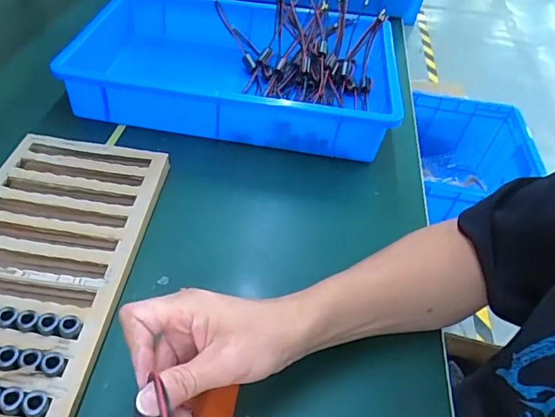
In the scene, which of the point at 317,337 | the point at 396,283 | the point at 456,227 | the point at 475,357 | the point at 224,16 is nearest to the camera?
the point at 317,337

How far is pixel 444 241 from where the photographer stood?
0.423 metres

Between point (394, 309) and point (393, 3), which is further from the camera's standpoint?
point (393, 3)

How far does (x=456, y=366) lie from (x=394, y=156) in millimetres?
249

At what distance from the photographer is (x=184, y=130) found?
584mm

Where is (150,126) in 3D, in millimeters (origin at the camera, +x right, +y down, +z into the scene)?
(-165, -106, 582)

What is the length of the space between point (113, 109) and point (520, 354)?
1.605 ft

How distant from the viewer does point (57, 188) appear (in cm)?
47.0

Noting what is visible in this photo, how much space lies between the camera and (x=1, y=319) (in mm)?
353

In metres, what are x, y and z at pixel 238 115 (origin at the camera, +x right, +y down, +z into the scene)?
(-0.048, -0.112, 0.555)

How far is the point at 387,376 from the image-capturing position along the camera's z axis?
0.406 metres

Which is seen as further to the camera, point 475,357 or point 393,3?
point 393,3

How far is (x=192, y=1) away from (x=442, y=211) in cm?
69.3

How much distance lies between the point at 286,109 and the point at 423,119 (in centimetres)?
85.6

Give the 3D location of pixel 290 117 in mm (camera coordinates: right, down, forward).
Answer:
(14, -108, 554)

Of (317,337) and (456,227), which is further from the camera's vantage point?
(456,227)

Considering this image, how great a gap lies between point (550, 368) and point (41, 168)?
0.490 metres

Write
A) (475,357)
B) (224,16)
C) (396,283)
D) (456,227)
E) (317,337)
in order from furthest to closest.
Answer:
(224,16), (475,357), (456,227), (396,283), (317,337)

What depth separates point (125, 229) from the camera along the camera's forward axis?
1.462 ft

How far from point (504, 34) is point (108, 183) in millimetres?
2614

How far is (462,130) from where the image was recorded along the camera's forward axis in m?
1.312

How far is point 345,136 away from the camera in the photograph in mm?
566

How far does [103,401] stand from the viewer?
1.158ft
